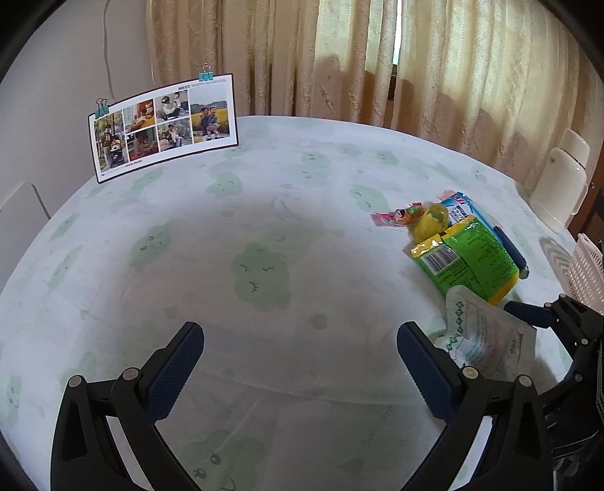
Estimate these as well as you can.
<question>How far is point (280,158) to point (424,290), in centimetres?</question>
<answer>around 27.9cm</answer>
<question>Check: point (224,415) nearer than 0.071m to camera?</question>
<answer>no</answer>
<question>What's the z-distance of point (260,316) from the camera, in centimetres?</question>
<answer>around 15.8cm</answer>
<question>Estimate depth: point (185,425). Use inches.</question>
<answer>around 3.9in</answer>
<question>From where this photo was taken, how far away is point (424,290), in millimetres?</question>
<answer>around 178mm</answer>
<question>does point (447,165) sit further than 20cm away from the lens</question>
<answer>yes</answer>
